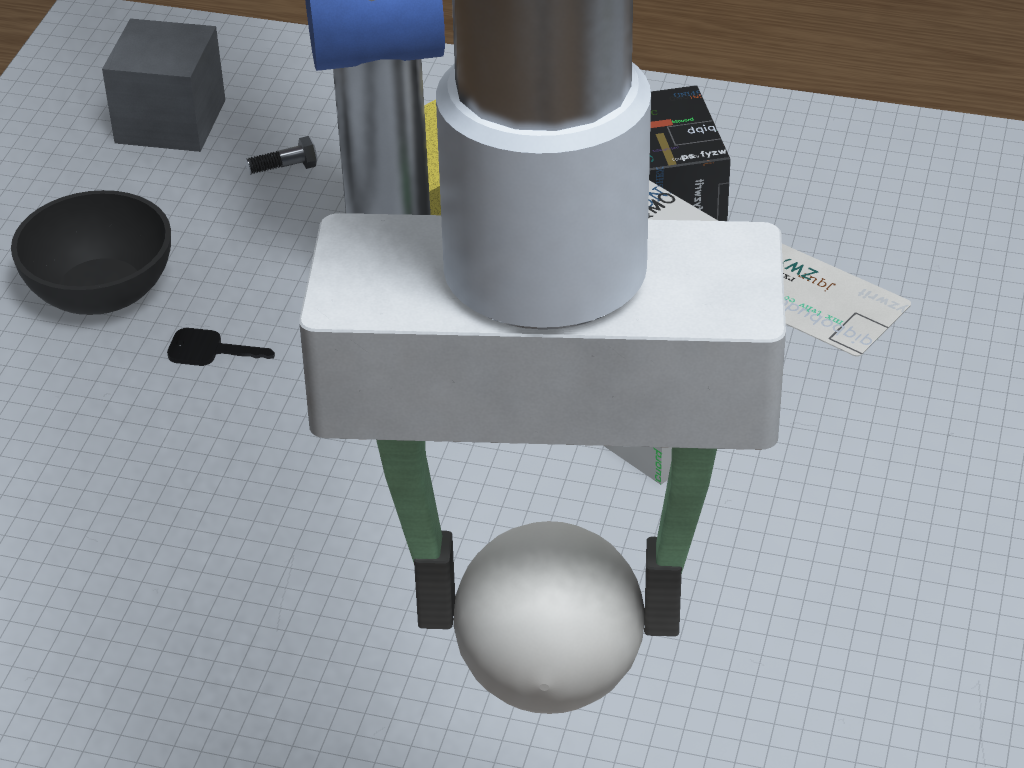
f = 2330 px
> How far is the bowl at (92, 250) away from pixel (565, 230)?
a) 8.5 ft
b) 2.4 ft
c) 5.6 ft
d) 3.7 ft
b
> Tell me if the bowl at (92, 250) is nearer to the camera than 6.7 ft.
a) No
b) Yes
b
> Compare the depth of pixel (565, 230) and the bolt at (285, 157). Which is farther?
a) pixel (565, 230)
b) the bolt at (285, 157)
b
> Need depth of the key at (207, 347) from the camera.
a) 2.4 ft
b) 4.0 ft
c) 6.5 ft
b
> Need to know the nearer one: the card at (836, 303) or pixel (980, 79).
a) pixel (980, 79)
b) the card at (836, 303)
b
> How much more distant than pixel (531, 322) is pixel (181, 2)?
a) 13.6 ft
b) 4.4 ft
c) 7.8 ft
c
> Guess how far pixel (107, 269) is from the lens.
a) 4.1 ft
b) 6.2 ft
c) 2.7 ft
a
> I want to know how far the bolt at (285, 157) is from the card at (836, 303).
a) 1.1 ft
b) 2.0 ft
a
